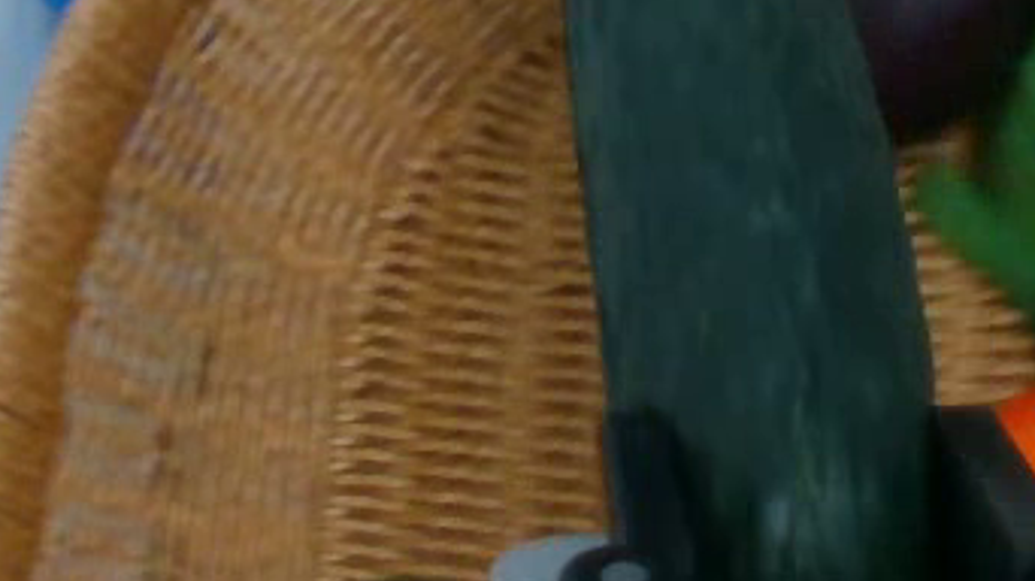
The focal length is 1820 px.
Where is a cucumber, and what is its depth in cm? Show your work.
Location: (764, 325)
Endpoints: (587, 208), (892, 164)
Size in the image = √((892 - 587)² + (208 - 164)²) = 308 px
Actual size ≈ 3.3 cm
Depth = focal length × actual size / size in the image = 1820 × 3.3 / 308 = 19.5 cm
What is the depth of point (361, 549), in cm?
38.9
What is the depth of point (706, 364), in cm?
18.3
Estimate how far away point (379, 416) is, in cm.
39.7
